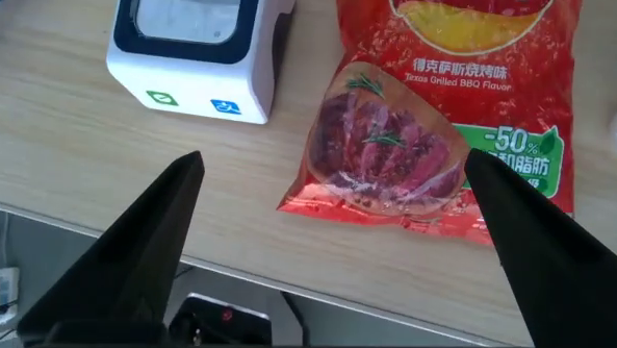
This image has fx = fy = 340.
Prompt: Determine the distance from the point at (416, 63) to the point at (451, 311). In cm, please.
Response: approx. 14.1 centimetres

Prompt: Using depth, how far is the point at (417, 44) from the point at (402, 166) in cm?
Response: approx. 6.4 centimetres

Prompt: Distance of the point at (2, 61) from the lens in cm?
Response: approx. 26.9 centimetres

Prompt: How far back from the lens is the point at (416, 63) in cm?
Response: approx. 17.6 centimetres

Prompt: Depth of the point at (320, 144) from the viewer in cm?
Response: approx. 18.9 centimetres

